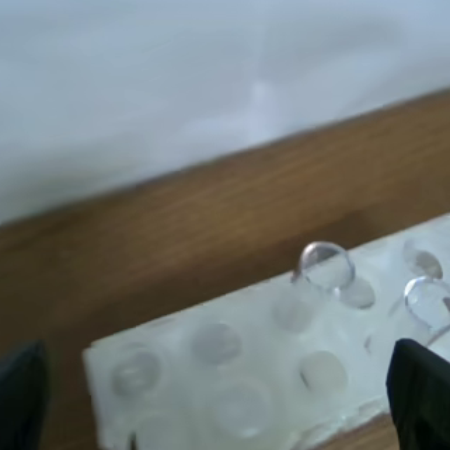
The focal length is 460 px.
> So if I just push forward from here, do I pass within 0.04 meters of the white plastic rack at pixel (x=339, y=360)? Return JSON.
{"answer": false}
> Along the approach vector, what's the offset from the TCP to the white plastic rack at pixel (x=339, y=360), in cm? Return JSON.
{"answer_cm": 5.1}
